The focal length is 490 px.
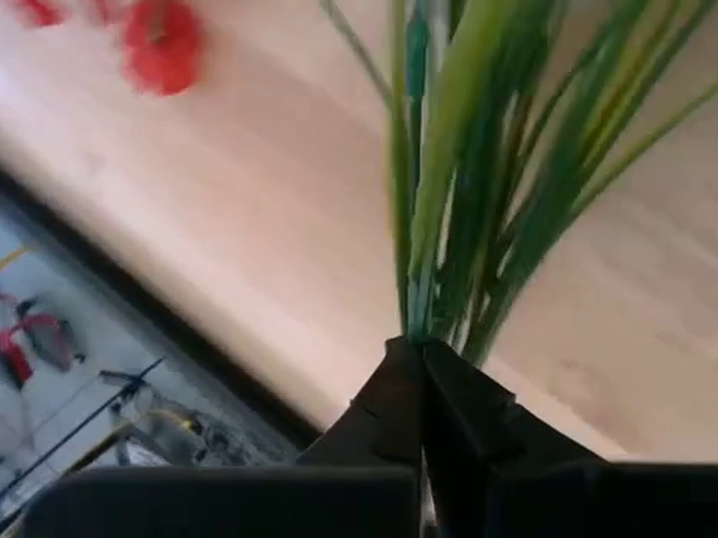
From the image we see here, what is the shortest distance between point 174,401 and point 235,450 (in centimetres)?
41.5

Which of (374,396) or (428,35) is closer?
(374,396)

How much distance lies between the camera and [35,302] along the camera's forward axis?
2.848 metres

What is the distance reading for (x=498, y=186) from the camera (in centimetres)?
11.3

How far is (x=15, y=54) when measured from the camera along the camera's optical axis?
234 millimetres

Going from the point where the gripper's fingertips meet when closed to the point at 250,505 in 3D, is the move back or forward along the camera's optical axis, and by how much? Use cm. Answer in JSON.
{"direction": "back", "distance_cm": 7.3}

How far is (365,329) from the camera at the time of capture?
0.195 metres

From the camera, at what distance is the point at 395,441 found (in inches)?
2.36

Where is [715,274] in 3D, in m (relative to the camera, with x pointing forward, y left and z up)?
(0.117, -0.090, -0.001)

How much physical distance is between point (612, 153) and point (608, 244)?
0.083ft

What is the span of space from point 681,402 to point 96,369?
3196 millimetres

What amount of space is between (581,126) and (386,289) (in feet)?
0.289

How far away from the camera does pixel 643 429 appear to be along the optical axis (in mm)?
149

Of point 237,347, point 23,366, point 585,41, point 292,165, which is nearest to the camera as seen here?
point 585,41

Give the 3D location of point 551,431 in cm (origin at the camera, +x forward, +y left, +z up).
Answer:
(6.1, -2.5, -2.1)

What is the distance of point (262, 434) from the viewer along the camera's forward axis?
0.831ft

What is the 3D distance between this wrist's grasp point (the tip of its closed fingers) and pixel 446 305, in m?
0.016

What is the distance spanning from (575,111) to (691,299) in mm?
59

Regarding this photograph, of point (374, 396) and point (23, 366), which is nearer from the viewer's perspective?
point (374, 396)

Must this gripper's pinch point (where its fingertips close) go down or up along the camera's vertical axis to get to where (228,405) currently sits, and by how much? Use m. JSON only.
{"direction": "down", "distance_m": 0.052}

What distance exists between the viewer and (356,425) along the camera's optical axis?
0.211 ft

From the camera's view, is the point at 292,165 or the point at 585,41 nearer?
the point at 585,41

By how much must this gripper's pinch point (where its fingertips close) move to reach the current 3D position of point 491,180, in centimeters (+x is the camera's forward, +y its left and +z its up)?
(0.3, -1.5, 4.1)

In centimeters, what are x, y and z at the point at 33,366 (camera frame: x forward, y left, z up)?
(301.5, 197.1, -59.6)

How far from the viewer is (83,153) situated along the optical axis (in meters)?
0.243

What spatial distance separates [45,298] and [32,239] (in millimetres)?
2885

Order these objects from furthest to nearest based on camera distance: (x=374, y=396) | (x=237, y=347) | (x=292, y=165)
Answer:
1. (x=237, y=347)
2. (x=292, y=165)
3. (x=374, y=396)
